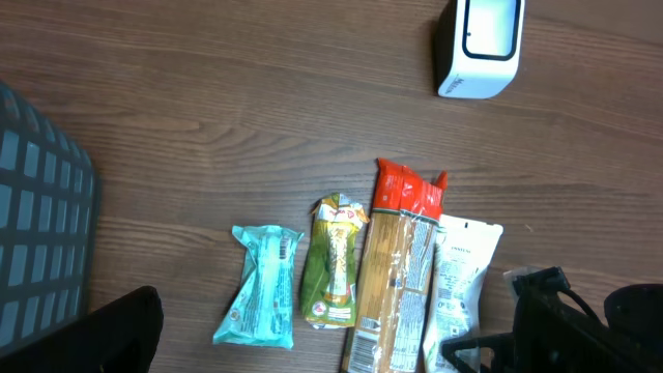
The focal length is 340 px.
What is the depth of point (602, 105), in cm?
50.8
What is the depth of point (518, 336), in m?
0.09
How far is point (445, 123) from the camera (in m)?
0.46
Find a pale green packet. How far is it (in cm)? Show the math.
Position in the image: (256, 324)
Edge pixels: (252, 345), (263, 226)
Size in pixels = sqrt((263 - 252)^2 + (345 - 226)^2) = 120 px
Real size: about 12.2 cm
Distance = focal length * real size / size in pixels = 340 * 12.2 / 120 = 34.6 cm
